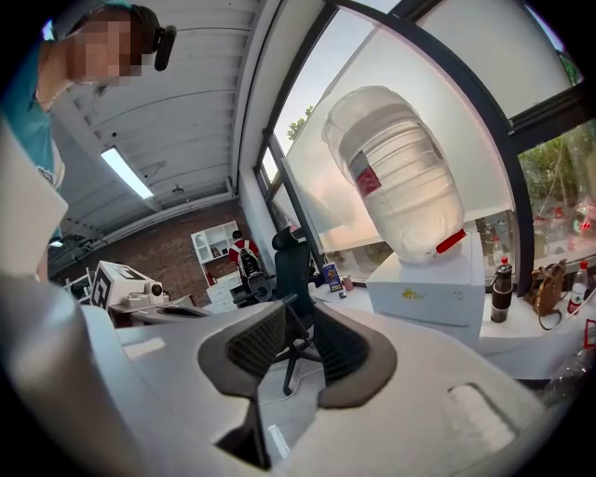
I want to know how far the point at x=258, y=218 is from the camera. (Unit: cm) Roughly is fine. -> 240
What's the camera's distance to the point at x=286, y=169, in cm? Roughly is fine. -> 161
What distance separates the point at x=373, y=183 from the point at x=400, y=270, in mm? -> 233
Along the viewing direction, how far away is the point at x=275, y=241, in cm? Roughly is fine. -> 135
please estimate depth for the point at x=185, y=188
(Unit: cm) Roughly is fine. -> 237
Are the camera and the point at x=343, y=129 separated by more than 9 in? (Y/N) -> Y
